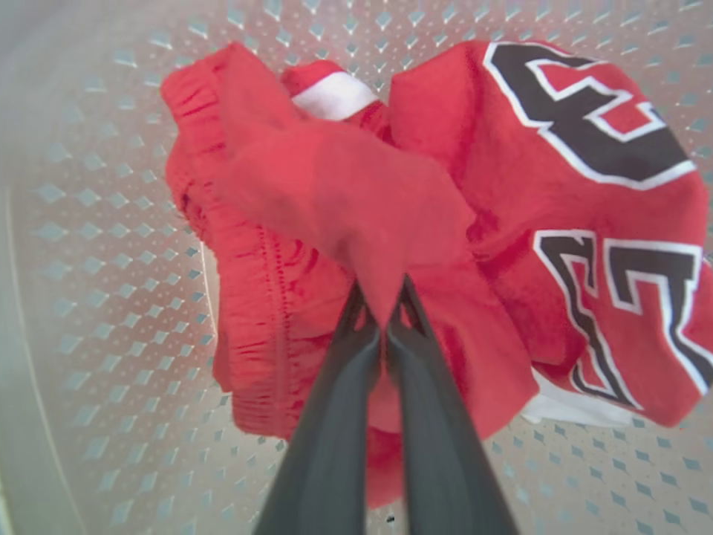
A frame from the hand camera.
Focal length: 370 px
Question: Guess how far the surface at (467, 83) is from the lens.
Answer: 12.4 centimeters

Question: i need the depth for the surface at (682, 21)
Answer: 11.7 centimeters

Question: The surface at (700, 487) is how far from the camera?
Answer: 13.1 centimeters

